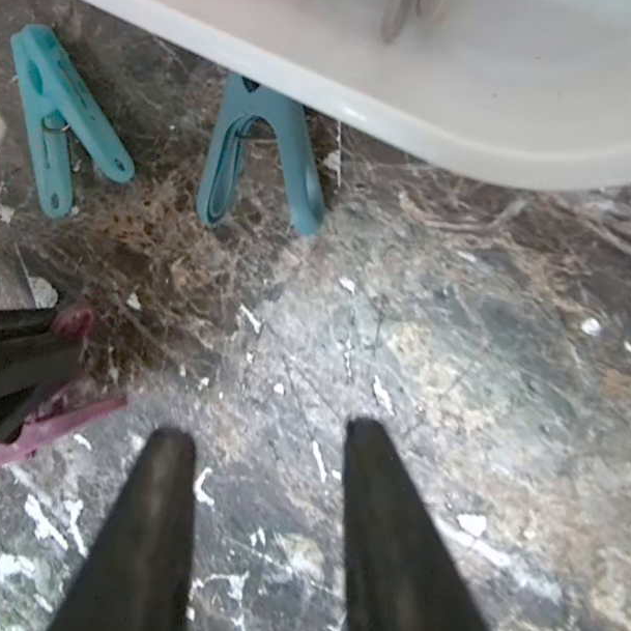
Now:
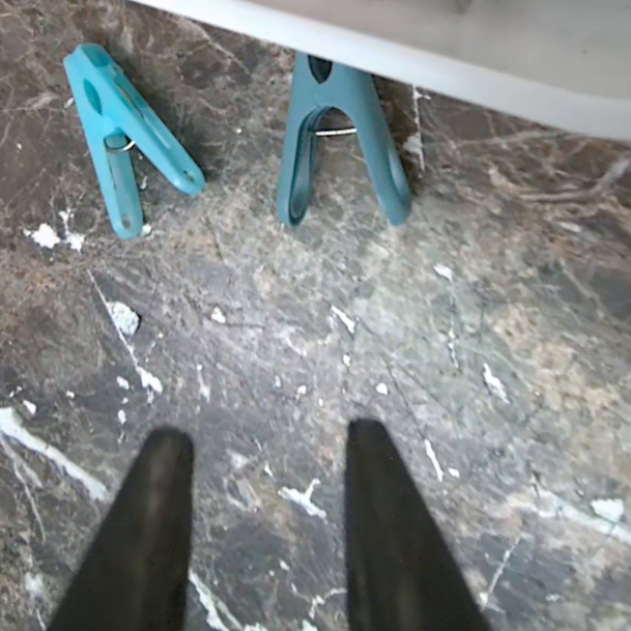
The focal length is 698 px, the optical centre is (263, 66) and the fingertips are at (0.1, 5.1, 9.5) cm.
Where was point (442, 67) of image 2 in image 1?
[359, 102]
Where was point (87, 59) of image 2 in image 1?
[34, 40]
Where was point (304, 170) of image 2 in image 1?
[229, 173]
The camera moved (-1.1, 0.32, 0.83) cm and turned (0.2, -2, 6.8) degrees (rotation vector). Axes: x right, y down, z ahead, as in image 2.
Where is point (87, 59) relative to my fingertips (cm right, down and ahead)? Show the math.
Match in image 1: (34, 40)
Lens distortion: small
With the camera's turn undone = (34, 40) rotated by (-0.2, 2, -6.8) degrees = (59, 68)
Shift in x = 59 - 87 = -28 px
Pixels from centre = 59 - 263 = -204 px
Depth = (focal length · move right - pixels from centre · move ahead) / shift = (698 · (-1.1) - (-204) · 0.83) / (-28) = (-767.8 - (-169.32)) / (-28) = -598.48 / (-28) = 21.4 cm
Right of the camera = (x - centre x) · depth / focal length = (87 - 263) · 21.4 / 698 = -5.4 cm
Down from the camera = (y - centre y) · depth / focal length = (59 - 66) · 21.4 / 698 = -0.2 cm
Offset = (right, down, depth) - fingertips = (-5.4, -0.2, 21.4) - (0.1, 5.1, 9.5) = (-5.5, -5.3, 11.9) cm
Between the fingers? no
